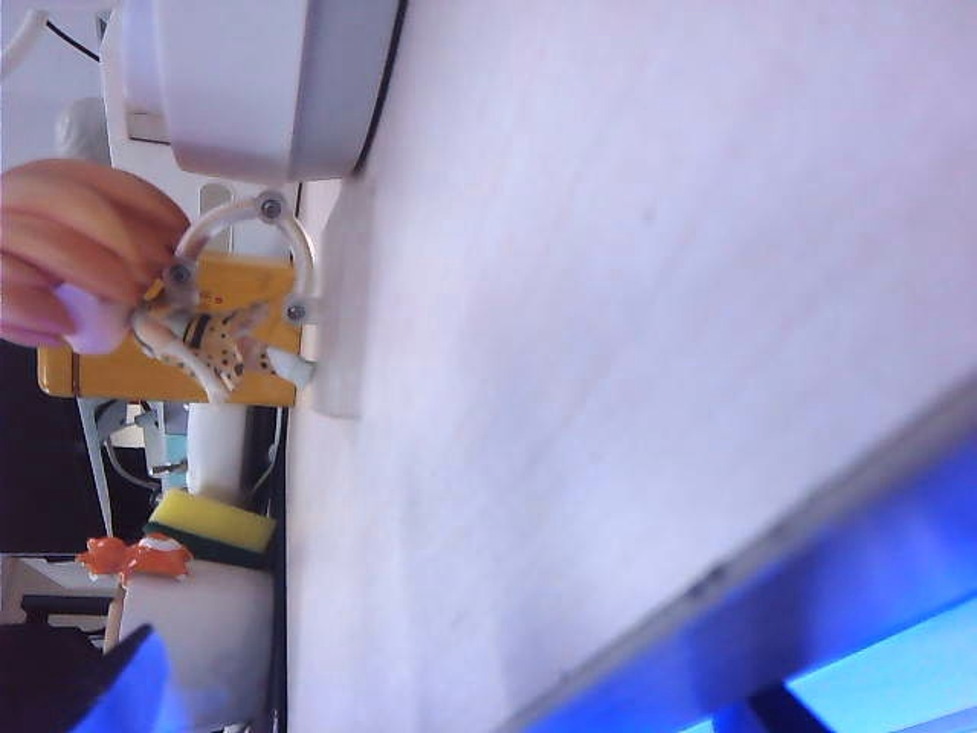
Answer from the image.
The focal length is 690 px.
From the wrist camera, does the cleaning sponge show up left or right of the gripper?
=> Left
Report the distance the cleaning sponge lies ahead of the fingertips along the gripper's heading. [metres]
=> 0.239 metres
